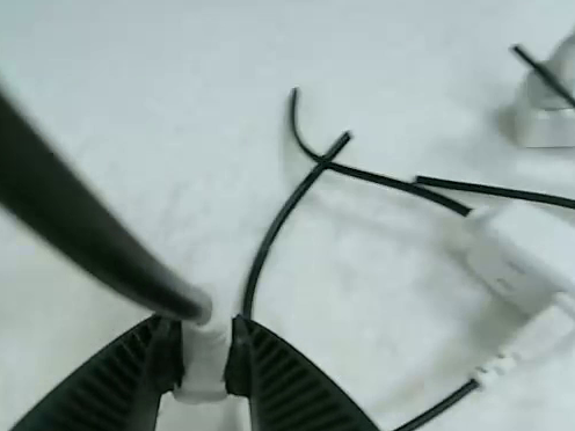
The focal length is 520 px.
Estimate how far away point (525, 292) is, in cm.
18.6
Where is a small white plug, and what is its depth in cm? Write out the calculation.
Position in the image: (201, 375)
Edge pixels: (182, 341), (229, 345)
Apparent size = √((229 − 182)² + (345 − 341)²) = 47 px
Real size ≈ 1.1 cm
Depth = focal length × real size ÷ apparent size = 520 × 1.1 ÷ 47 = 12.2 cm
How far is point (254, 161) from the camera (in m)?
0.265
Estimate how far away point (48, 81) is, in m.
0.335
